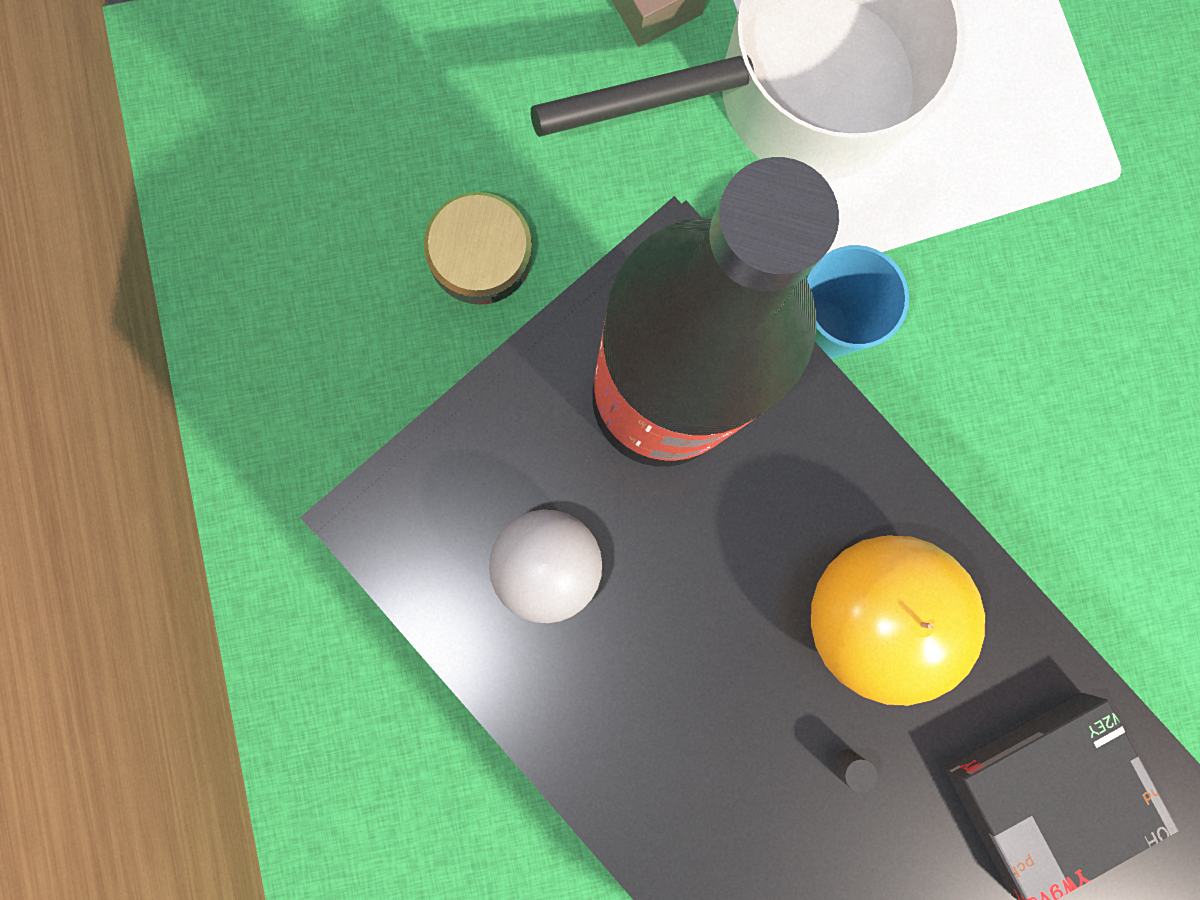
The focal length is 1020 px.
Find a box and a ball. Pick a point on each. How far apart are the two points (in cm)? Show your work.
Box: pixel (1061, 799), depth ≈ 51.1 cm
Ball: pixel (545, 566), depth ≈ 48.4 cm
Gap across the image ≈ 28.4 cm
Depth gap = 51.1 − 48.4 = 2.7 cm
Total distance = √(gap across the image² + depth gap²) = √(28.4² + 2.7²) = 28.5 cm
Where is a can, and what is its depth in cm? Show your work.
Location: (478, 248)
Edges: (478, 192), (478, 304)
Span in pixels = 304 − 192 = 112 px
Real span ≈ 8.9 cm
Distance = focal length × real span / span in pixels = 1020 × 8.9 / 112 = 81.1 cm
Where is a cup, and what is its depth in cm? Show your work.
Location: (857, 299)
Edges: (844, 246), (869, 347)
Span in pixels = √((869 − 844)² + (347 − 246)²) = 104 px
Real span ≈ 8.2 cm
Distance = focal length × real span / span in pixels = 1020 × 8.2 / 104 = 80.4 cm
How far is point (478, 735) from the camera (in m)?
0.80
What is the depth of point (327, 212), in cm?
83.5
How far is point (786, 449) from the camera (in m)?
0.55
